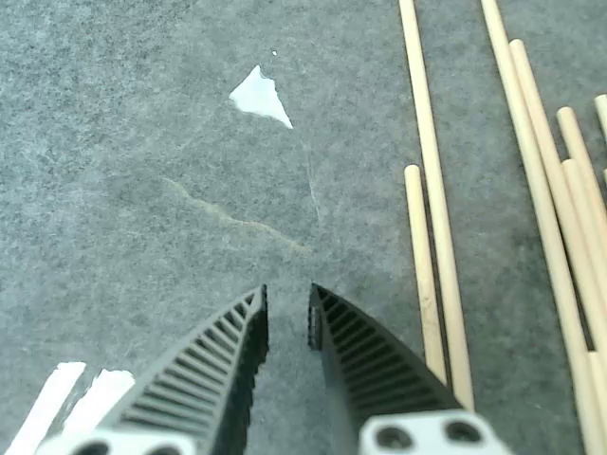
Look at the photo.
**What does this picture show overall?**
A two-fingered gripper is above a mottled grey surface with pale wooden sticks on the right and some white patches on the left.

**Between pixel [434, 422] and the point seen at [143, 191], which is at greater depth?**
The point seen at [143, 191]

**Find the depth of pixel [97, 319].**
150 millimetres

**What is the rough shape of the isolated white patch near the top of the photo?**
Roughly triangular

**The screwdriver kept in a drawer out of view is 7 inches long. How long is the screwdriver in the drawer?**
7 inches

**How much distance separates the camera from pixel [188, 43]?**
180 millimetres

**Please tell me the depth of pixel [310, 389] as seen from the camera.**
142 millimetres

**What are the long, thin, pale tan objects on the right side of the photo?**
They look like round wooden sticks or dowels.

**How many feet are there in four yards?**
12 feet

